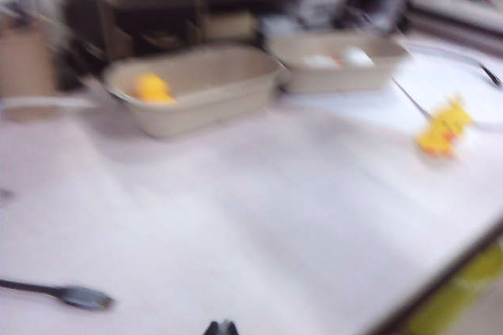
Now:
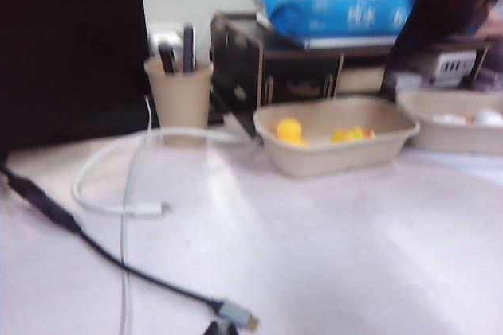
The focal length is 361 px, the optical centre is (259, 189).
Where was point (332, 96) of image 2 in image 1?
[199, 47]
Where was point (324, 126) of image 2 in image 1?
[193, 80]
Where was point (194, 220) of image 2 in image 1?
[44, 202]
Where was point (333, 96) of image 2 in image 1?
[201, 46]
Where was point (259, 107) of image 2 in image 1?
[111, 66]
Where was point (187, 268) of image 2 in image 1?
[36, 258]
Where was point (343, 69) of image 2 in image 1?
[205, 15]
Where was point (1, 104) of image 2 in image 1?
out of view
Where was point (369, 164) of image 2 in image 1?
[241, 115]
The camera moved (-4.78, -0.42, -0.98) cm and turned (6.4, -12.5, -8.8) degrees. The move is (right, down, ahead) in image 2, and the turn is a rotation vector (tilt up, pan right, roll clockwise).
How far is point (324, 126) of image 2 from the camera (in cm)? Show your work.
Same point in image 1: (193, 80)
Lens distortion: small
With the camera's turn undone = (193, 80) rotated by (-6.4, 12.5, 8.8) degrees = (287, 121)
Disparity in x = 287 - 324 = -37 px
Pixels from centre = 287 - 259 = 28 px
Depth = (focal length * move right - pixels from centre * move ahead) / disparity = (361 * (-4.78) - 28 * (-0.98)) / (-37) = (-1725.58 - (-27.44)) / (-37) = -1698.14 / (-37) = 45.9 cm
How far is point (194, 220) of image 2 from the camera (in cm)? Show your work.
Same point in image 1: (44, 202)
Lens distortion: small
With the camera's turn undone = (44, 202) rotated by (-6.4, 12.5, 8.8) degrees = (136, 215)
Disparity in x = 136 - 194 = -58 px
Pixels from centre = 136 - 259 = -123 px
Depth = (focal length * move right - pixels from centre * move ahead) / disparity = (361 * (-4.78) - (-123) * (-0.98)) / (-58) = (-1725.58 - 120.54) / (-58) = -1846.12 / (-58) = 31.8 cm
